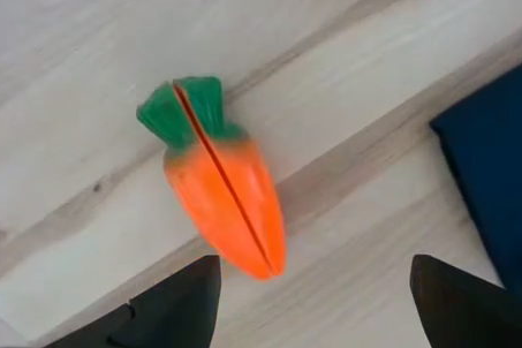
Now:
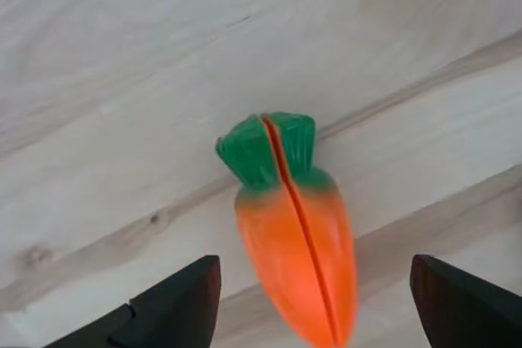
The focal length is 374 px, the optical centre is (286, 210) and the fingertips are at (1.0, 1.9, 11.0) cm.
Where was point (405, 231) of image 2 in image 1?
[321, 169]
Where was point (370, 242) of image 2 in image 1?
[292, 184]
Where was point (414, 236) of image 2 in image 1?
[330, 173]
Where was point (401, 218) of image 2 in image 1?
[316, 159]
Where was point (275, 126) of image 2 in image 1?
[184, 90]
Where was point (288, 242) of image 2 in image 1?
[214, 193]
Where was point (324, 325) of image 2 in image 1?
[257, 257]
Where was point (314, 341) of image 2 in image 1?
[251, 271]
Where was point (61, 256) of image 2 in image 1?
[16, 234]
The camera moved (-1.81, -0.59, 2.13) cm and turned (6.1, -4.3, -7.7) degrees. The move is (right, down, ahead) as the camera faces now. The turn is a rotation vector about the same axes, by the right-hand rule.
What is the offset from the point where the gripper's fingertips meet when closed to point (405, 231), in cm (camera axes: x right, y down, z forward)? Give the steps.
In image 1: (321, 169)
Lens distortion: small
Without the rotation = (321, 169) rotated by (-6.1, 4.3, 7.7) degrees = (352, 216)
Parallax in x = 352 − 405 = -53 px
Pixels from centre = 352 − 286 = 66 px
Depth = (focal length × move right − pixels from centre × move ahead) / parallax = (374 × (-1.81) − 66 × 2.13) / (-53) = (-676.94 − 140.58) / (-53) = -817.52 / (-53) = 15.4 cm
Right of the camera = (x − centre x) × depth / focal length = (405 − 286) × 15.4 / 374 = 4.9 cm
Down from the camera = (y − centre y) × depth / focal length = (231 − 210) × 15.4 / 374 = 0.9 cm
Offset = (right, down, depth) − fingertips = (4.9, 0.9, 15.4) − (1.0, 1.9, 11.0) = (3.9, -1.0, 4.4) cm
Between the fingers? no
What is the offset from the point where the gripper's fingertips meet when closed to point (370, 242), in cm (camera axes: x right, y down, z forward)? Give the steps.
In image 1: (292, 184)
Lens distortion: small
Without the rotation = (292, 184) rotated by (-6.1, 4.3, 7.7) degrees = (321, 227)
Parallax in x = 321 − 370 = -49 px
Pixels from centre = 321 − 286 = 35 px
Depth = (focal length × move right − pixels from centre × move ahead) / parallax = (374 × (-1.81) − 35 × 2.13) / (-49) = (-676.94 − 74.55) / (-49) = -751.49 / (-49) = 15.3 cm
Right of the camera = (x − centre x) × depth / focal length = (370 − 286) × 15.3 / 374 = 3.4 cm
Down from the camera = (y − centre y) × depth / focal length = (242 − 210) × 15.3 / 374 = 1.3 cm
Offset = (right, down, depth) − fingertips = (3.4, 1.3, 15.3) − (1.0, 1.9, 11.0) = (2.4, -0.6, 4.3) cm
Between the fingers? no
